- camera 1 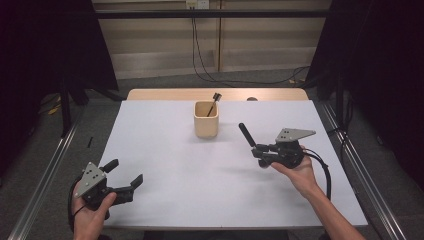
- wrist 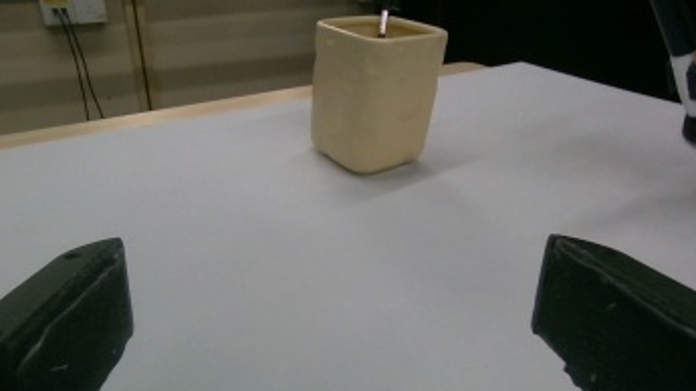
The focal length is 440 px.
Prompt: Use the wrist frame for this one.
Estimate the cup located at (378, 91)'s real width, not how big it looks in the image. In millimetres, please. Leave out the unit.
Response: 95

